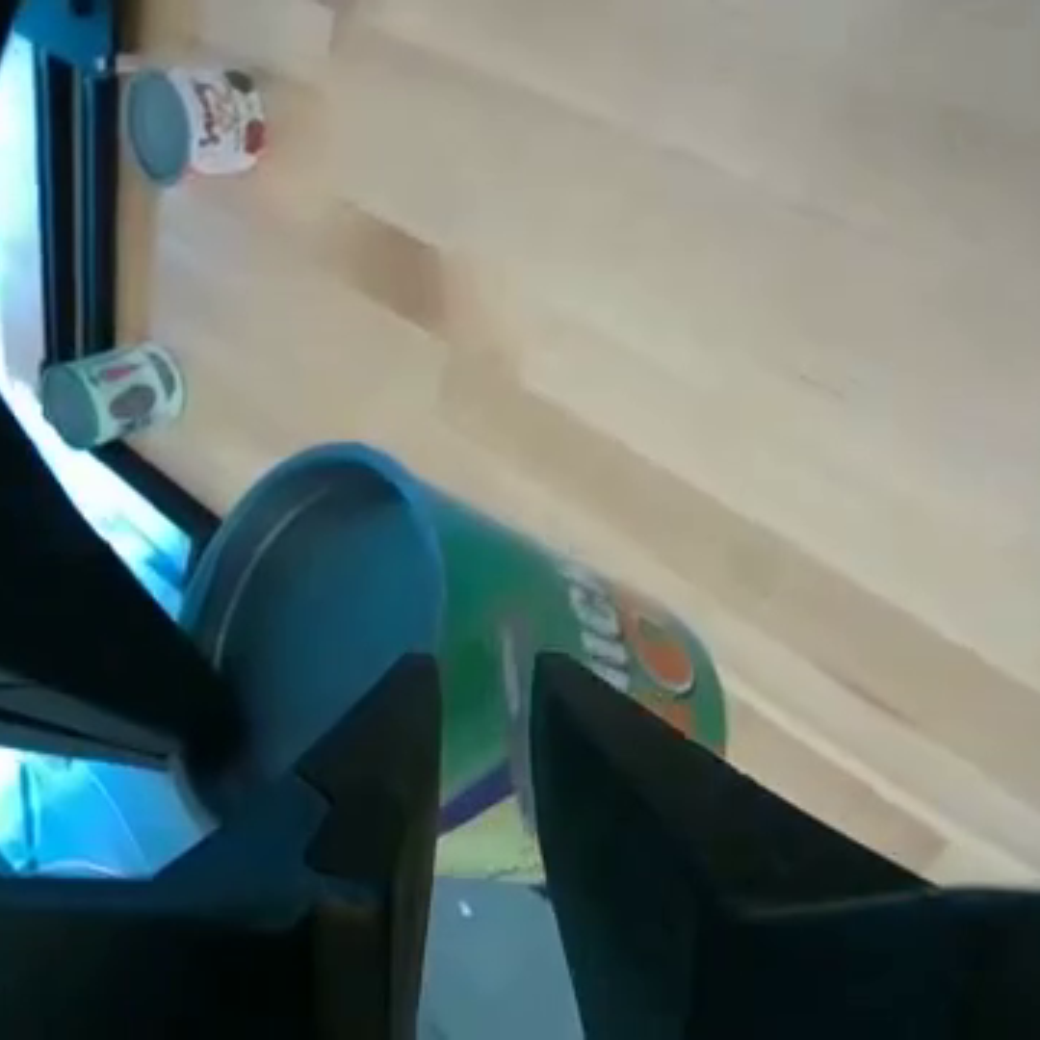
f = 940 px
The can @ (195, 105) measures 0.080 m across.
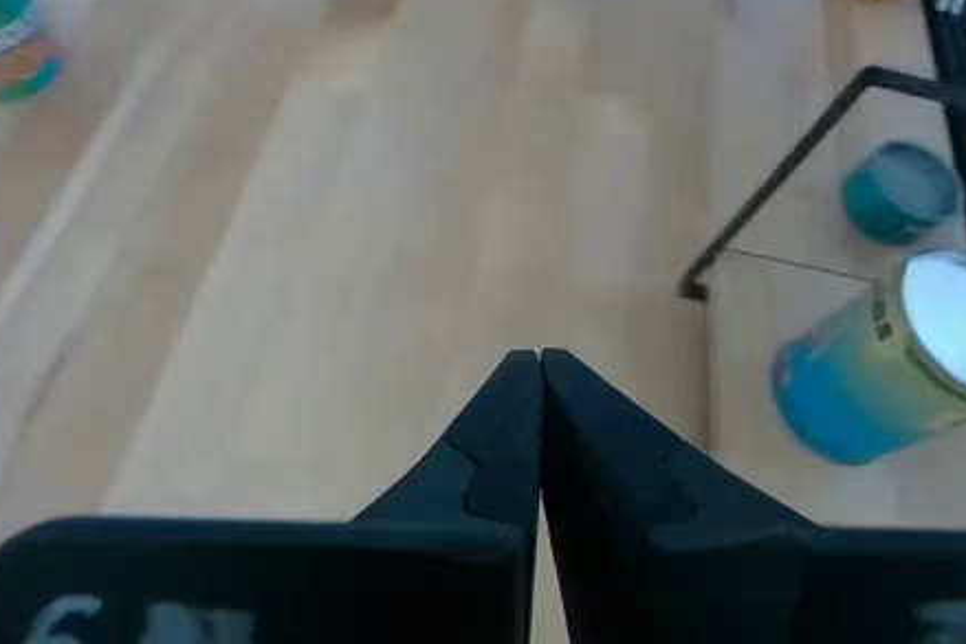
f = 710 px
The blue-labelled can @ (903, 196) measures 0.072 m across.
